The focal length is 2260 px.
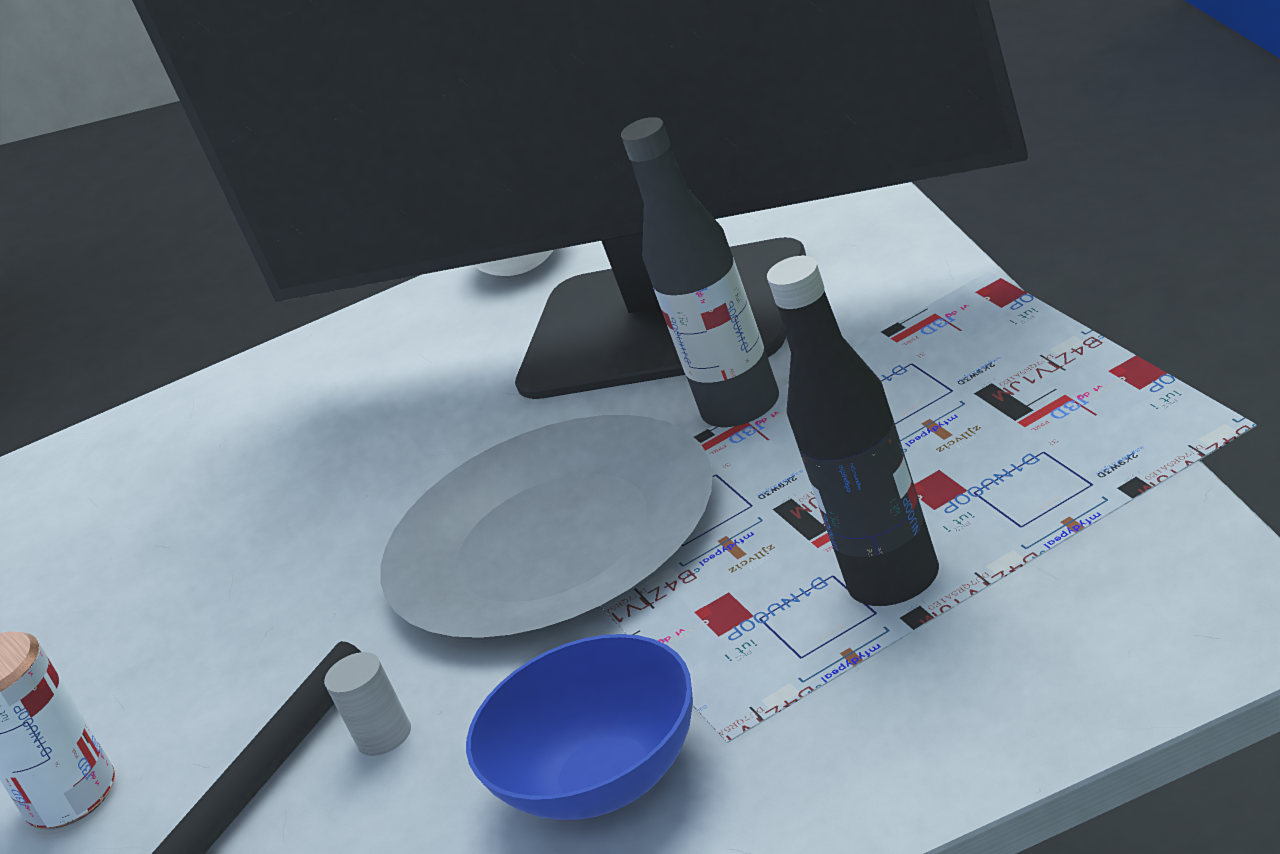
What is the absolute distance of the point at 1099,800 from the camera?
4.058 feet

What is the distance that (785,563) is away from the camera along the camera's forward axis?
1.473m

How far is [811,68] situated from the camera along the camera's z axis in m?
1.626

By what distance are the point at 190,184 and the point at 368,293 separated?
78.9 centimetres

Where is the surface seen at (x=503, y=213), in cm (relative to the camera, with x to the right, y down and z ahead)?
(-10.6, -16.5, 174.9)

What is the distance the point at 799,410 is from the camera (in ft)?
4.396

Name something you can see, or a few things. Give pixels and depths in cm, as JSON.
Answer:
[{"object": "cylinder", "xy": [367, 703], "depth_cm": 142.4}, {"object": "monitor", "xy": [537, 147], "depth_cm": 170.8}]

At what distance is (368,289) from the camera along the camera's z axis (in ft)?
12.125

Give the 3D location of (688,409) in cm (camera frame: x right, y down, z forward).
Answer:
(3.6, -1.3, 166.8)

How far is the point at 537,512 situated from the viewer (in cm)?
160.9

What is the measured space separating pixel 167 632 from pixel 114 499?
8.88 inches

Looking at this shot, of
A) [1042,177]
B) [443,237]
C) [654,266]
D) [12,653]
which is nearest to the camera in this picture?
[12,653]

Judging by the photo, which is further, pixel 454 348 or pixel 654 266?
pixel 454 348

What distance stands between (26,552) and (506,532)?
44.8 centimetres

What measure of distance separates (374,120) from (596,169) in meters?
0.174

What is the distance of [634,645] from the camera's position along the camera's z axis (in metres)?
1.380

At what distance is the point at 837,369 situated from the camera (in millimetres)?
1325

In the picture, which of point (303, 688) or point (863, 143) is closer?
point (303, 688)
